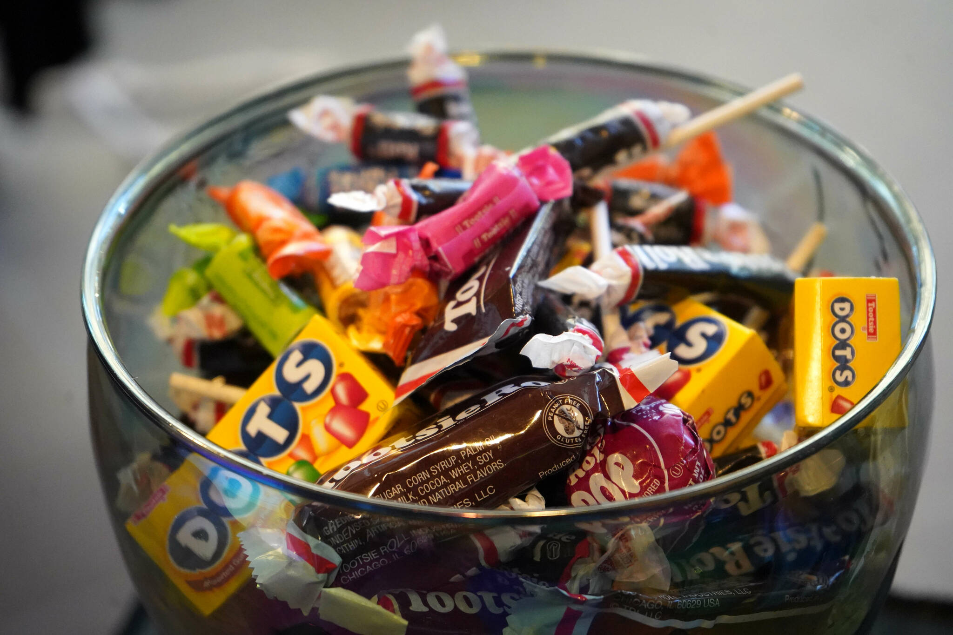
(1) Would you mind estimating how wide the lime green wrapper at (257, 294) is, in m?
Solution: about 0.01 m
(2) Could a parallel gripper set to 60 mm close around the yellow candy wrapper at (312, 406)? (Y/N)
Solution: Y
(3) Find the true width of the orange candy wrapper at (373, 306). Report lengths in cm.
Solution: about 2 cm
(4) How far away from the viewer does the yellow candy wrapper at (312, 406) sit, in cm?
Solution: about 28 cm
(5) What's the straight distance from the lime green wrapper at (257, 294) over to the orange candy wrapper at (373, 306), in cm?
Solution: about 3 cm
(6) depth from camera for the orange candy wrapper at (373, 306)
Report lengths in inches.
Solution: about 11 in
